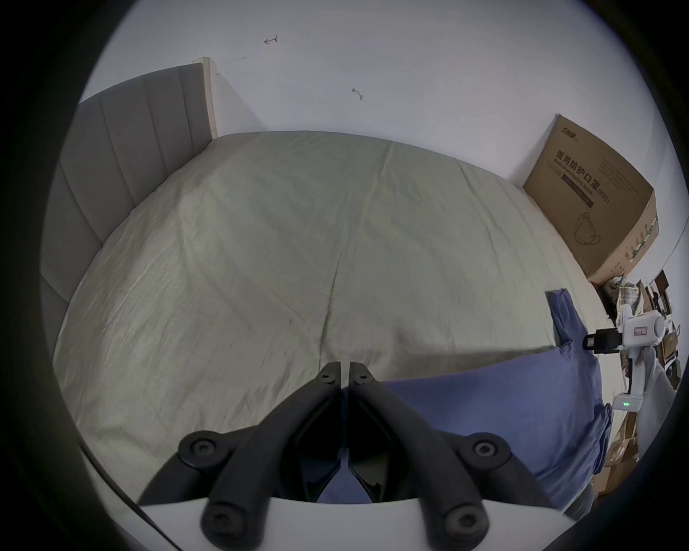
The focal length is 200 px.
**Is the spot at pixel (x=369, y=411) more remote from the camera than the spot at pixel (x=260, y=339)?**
no

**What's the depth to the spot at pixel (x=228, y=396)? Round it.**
15 cm

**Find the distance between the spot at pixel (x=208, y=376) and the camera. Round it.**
16 cm

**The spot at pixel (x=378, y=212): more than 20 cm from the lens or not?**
yes

